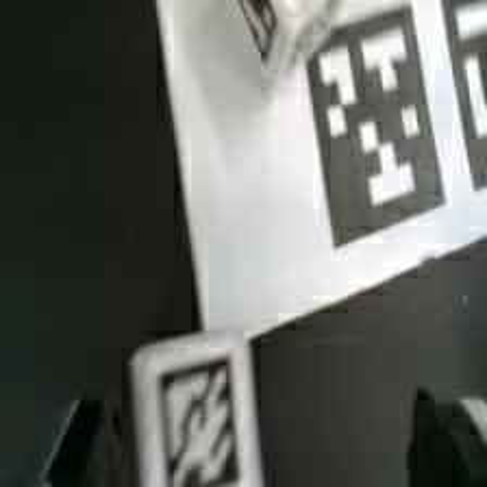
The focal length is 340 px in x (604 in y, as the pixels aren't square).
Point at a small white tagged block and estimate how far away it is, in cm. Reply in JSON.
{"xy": [194, 405], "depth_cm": 9.0}
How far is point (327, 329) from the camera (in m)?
0.126
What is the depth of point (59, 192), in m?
0.117
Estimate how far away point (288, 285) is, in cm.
12.5
